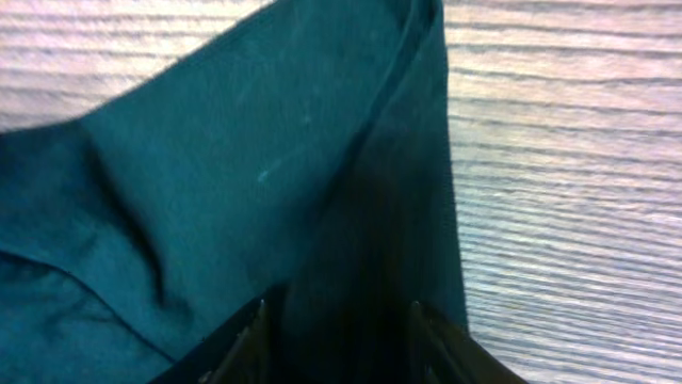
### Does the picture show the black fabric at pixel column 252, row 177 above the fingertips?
yes

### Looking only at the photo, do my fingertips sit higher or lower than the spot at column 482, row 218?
lower

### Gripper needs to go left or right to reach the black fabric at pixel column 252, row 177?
left

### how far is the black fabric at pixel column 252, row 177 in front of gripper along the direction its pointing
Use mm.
31

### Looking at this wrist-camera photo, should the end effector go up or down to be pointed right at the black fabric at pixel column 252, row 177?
up

